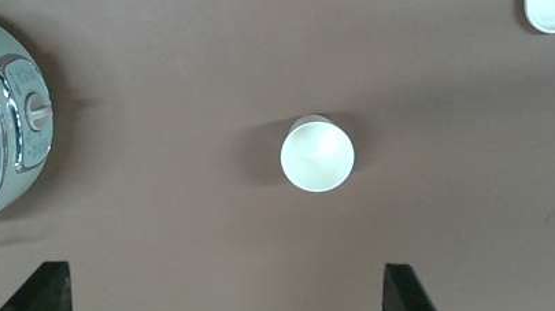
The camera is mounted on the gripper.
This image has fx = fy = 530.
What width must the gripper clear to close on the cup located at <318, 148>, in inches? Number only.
3.0
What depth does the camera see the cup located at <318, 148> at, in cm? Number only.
56.0
